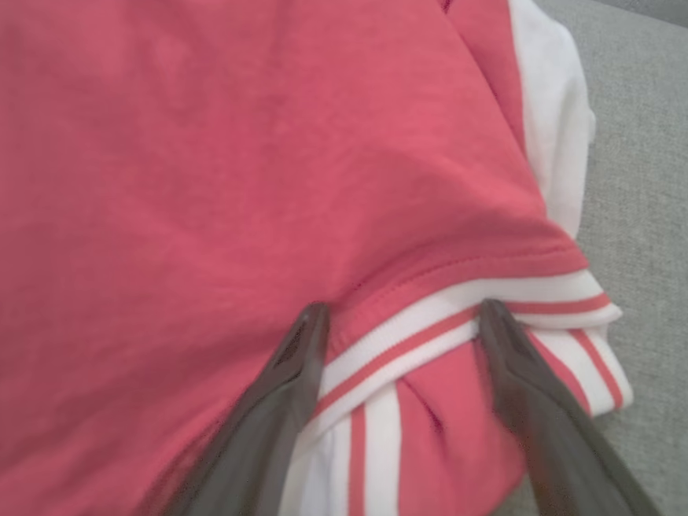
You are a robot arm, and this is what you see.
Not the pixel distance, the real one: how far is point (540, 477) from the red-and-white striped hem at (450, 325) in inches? 1.6 inches
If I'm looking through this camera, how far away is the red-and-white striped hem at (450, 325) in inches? 3.8 inches
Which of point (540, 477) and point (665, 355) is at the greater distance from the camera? Point (665, 355)
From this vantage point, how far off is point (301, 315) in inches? 3.9 inches
